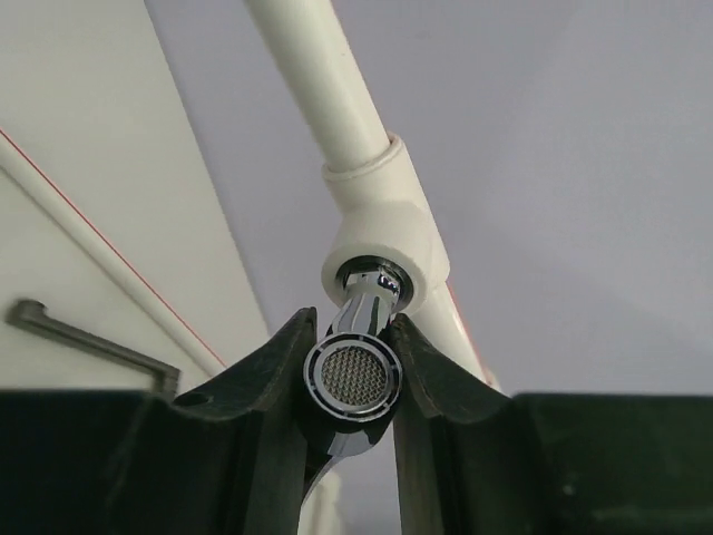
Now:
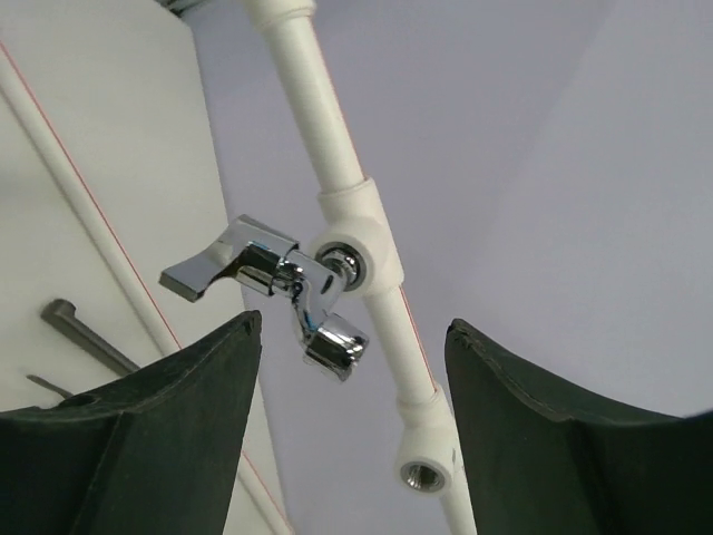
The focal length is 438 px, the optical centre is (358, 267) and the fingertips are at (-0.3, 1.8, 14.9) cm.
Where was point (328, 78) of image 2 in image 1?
[331, 11]
